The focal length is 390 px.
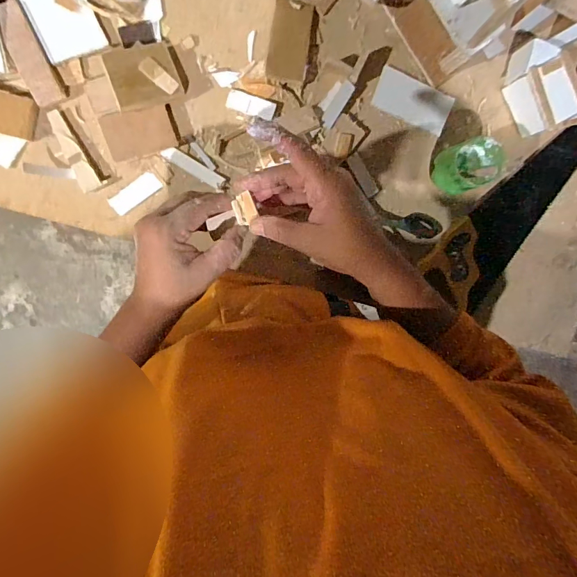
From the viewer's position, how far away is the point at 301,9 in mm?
460

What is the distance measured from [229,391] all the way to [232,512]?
0.086 m

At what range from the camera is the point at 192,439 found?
0.243m

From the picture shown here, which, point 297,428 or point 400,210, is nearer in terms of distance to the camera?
point 297,428

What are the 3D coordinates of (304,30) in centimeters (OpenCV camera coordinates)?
(1.9, -30.6, 46.3)

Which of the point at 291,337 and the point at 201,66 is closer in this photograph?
the point at 291,337

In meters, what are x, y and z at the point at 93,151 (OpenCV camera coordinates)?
(-0.231, -0.163, 0.462)

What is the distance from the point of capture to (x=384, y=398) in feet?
0.903

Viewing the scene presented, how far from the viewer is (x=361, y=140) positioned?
48.9 cm

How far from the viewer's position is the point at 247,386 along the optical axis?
29.0cm

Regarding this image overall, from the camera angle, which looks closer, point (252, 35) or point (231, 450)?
point (231, 450)

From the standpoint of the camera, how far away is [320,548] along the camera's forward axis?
0.194 m

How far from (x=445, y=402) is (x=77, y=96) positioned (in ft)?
1.647

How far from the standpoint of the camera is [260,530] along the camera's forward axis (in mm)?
205

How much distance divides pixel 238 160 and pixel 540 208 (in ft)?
1.339

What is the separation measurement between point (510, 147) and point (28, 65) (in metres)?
0.595

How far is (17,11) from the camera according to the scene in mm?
424

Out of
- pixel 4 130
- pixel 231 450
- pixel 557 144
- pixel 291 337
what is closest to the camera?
pixel 231 450

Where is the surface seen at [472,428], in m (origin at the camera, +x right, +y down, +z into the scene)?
(0.123, 0.093, 0.260)

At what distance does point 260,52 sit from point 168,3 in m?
0.118

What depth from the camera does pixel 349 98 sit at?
18.81 inches

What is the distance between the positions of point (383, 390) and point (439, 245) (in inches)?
11.54

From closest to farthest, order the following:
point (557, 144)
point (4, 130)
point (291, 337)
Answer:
point (291, 337)
point (4, 130)
point (557, 144)
